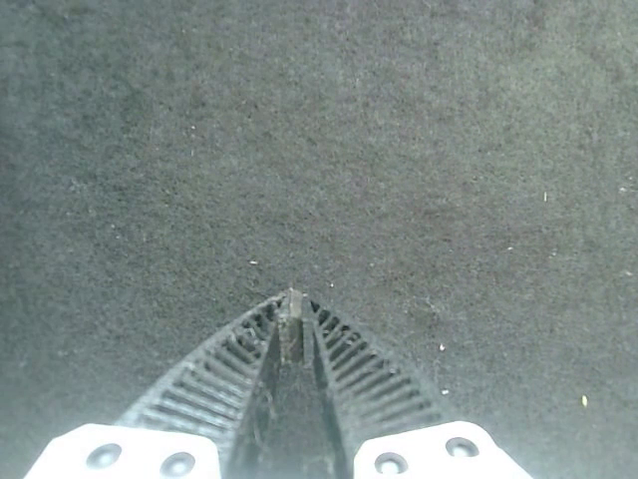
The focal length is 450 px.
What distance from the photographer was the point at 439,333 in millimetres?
144

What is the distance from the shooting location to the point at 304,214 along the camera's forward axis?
15.2 cm

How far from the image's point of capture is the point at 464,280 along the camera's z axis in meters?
0.146

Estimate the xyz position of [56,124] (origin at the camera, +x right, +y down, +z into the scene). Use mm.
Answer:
(-94, -40, 166)

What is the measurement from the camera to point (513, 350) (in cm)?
14.2

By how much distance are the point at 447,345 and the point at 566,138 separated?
0.078 meters

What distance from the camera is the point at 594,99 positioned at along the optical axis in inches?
5.87

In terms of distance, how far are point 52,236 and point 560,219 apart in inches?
6.79

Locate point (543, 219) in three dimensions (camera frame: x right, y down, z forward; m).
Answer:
(0.074, -0.005, 0.146)

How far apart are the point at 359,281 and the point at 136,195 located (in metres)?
0.083

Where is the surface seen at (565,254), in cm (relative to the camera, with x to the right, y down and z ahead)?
(8.0, 0.7, 14.4)

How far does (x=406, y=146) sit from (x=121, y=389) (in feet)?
0.410

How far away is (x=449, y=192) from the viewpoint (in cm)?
14.9

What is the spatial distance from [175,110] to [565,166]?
5.24 inches

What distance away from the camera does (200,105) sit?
6.30 inches

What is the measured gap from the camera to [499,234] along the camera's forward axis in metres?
0.147

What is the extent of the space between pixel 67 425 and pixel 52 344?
2.7 cm

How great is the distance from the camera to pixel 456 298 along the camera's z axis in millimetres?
145
